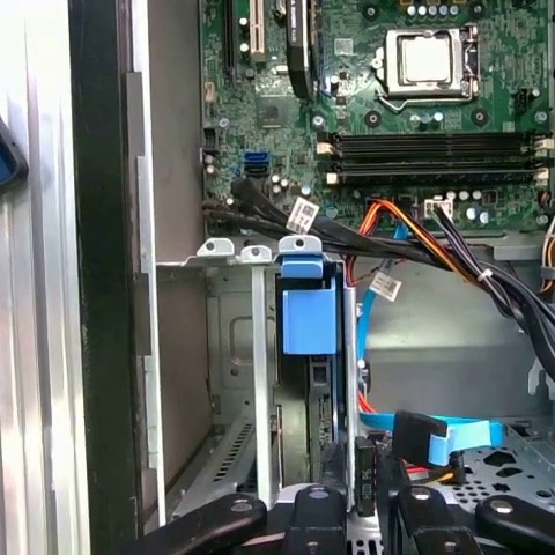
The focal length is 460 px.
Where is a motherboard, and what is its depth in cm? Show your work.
Position in the image: (347, 104)
Edge pixels: (204, 116), (549, 116)
Apparent size = 549 - 204 = 345 px
Physical size ~ 24.5 cm
Distance from the camera = focal length * physical size / apparent size = 460 * 24.5 / 345 = 32.7 cm
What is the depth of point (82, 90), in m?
0.166
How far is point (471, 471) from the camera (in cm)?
28.7
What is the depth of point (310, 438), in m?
0.194
